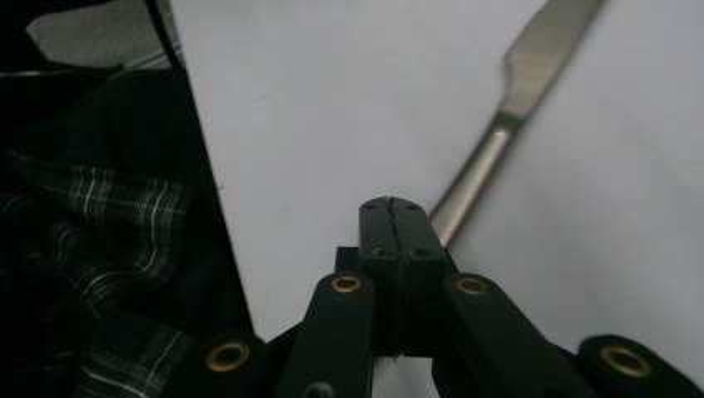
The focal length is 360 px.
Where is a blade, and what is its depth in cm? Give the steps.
Pixel: (547, 43)
Opposite edges: (521, 35), (564, 64)
Span in pixels = √((564 − 521)² + (64 − 35)²) = 52 px
Real span ≈ 2.1 cm
Distance from the camera = focal length × real span / span in pixels = 360 × 2.1 / 52 = 14.5 cm
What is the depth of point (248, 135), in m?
0.158
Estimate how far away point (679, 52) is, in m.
0.133
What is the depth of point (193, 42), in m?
0.190
